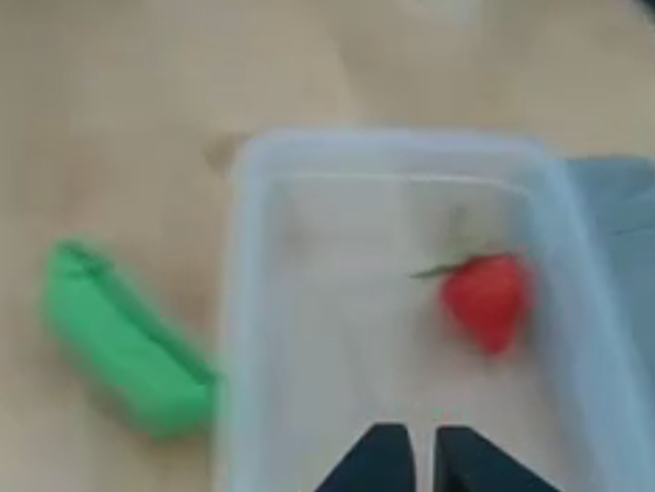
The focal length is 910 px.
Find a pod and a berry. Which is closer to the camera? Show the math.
Pod: at (130, 335), depth ≈ 29.5 cm
Berry: at (487, 299), depth ≈ 32.5 cm
Comparison: 29.5 < 32.5
Answer: pod
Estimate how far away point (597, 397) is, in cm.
28.4
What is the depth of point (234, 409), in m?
0.25
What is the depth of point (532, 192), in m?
0.34
